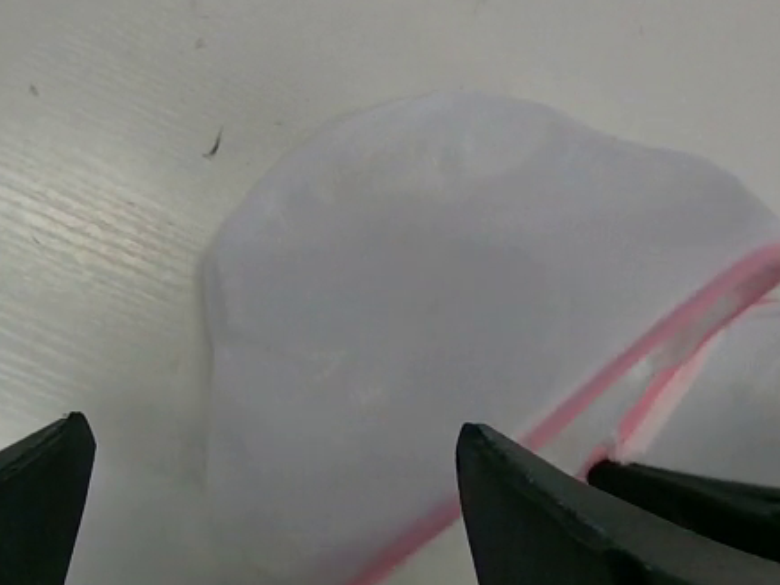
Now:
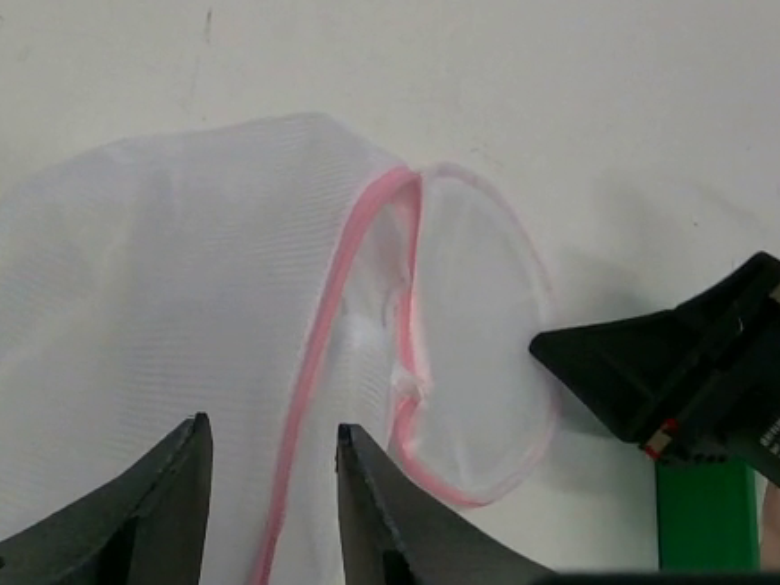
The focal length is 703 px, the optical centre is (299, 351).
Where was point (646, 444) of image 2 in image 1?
moved
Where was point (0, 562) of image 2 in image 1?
on the gripper
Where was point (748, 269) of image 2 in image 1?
moved
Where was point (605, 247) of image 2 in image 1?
out of view
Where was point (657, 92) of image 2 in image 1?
out of view
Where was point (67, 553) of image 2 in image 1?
on the gripper
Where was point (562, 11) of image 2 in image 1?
out of view
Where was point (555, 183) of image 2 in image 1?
out of view
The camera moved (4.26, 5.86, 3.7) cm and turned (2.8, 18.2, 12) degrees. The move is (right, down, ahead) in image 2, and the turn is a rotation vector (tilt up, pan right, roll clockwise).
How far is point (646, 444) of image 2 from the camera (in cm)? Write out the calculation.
In image 1: it moved, so can't triangulate
Depth: about 32.0 cm
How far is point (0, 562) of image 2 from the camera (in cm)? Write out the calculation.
In image 1: it moves with the camera, so can't triangulate
Depth: about 7.5 cm
